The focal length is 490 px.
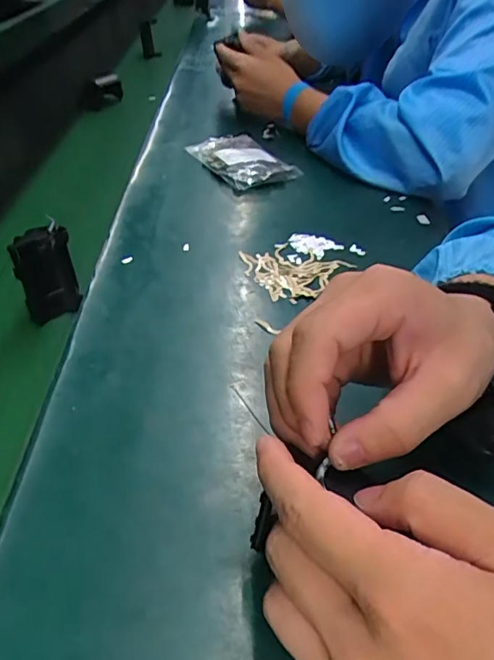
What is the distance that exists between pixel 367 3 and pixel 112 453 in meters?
0.882

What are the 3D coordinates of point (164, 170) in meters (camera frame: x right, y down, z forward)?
(-0.100, -0.192, 0.594)

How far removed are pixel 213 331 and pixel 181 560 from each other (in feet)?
0.591

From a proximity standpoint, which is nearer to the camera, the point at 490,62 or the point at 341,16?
the point at 490,62

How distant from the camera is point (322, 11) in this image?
78.2cm

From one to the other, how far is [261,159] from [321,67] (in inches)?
14.63

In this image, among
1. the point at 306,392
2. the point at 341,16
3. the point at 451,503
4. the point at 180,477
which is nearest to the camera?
the point at 451,503

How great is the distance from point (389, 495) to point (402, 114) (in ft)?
1.604

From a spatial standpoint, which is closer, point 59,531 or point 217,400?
point 59,531

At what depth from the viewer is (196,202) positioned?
54.8 cm

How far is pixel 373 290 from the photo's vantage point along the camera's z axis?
8.31 inches

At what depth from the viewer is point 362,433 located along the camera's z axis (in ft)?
0.686

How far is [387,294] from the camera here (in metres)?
0.211

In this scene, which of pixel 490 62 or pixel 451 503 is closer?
pixel 451 503

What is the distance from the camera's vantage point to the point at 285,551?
0.183 m

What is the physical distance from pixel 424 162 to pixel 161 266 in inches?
12.25

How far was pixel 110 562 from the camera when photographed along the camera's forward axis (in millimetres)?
256

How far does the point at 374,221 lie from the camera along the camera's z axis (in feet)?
1.816

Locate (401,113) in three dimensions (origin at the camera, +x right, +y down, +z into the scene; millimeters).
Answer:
(174, -243, 553)

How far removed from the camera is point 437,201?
0.571 metres

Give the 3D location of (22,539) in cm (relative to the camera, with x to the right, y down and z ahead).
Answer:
(-11.8, 11.0, 25.9)

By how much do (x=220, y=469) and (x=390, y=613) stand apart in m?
0.159

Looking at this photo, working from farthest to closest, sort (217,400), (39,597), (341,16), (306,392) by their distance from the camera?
(341,16) > (217,400) > (39,597) > (306,392)
